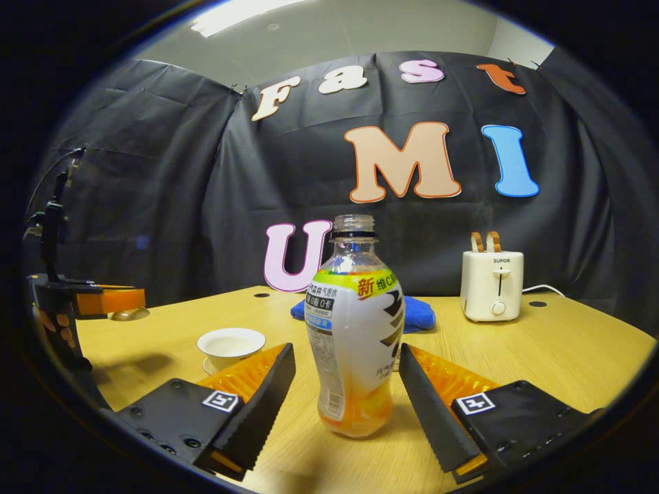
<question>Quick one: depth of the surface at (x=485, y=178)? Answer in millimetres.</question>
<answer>The depth is 466 millimetres.</answer>
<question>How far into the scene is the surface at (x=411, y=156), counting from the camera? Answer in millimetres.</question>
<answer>Roughly 574 millimetres from the viewpoint.</answer>
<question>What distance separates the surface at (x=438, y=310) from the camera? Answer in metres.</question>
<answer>The surface at (x=438, y=310) sits about 0.438 metres away.</answer>
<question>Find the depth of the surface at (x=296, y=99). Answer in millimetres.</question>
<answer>Maybe 794 millimetres.</answer>
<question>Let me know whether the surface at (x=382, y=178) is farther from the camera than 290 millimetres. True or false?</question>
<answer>True</answer>
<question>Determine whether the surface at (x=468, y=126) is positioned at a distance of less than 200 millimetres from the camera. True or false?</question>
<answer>False</answer>
